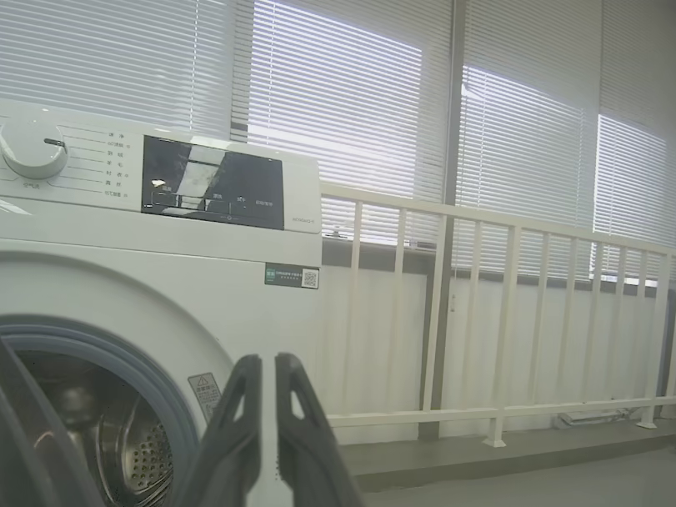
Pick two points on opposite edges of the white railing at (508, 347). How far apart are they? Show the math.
Actual size ≈ 87.2 cm
Edges: (497, 445), (524, 218)
Apparent size = sqrt((524 - 497)^2 + (445 - 218)^2) = 229 px
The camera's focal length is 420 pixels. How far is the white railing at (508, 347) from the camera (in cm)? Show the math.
Distance from the camera = focal length * actual size / apparent size = 420 * 87.2 / 229 = 159.9 cm
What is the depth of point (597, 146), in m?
1.77
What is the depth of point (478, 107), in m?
1.55
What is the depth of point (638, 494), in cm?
133.8
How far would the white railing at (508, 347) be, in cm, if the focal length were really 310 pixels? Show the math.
Distance from the camera = focal length * actual size / apparent size = 310 * 87.2 / 229 = 118.0 cm
